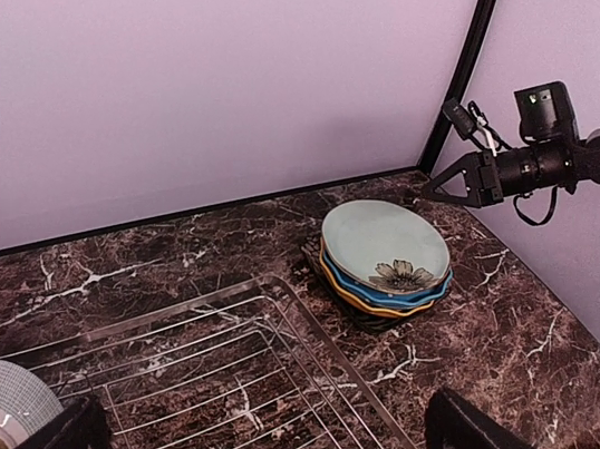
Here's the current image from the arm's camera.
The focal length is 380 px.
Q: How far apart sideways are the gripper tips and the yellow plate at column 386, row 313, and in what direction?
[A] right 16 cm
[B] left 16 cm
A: [A] right 16 cm
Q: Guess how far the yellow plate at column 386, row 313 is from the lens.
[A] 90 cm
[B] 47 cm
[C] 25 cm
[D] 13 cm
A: [B] 47 cm
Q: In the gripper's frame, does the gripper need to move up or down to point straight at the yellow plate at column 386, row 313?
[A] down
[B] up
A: [A] down
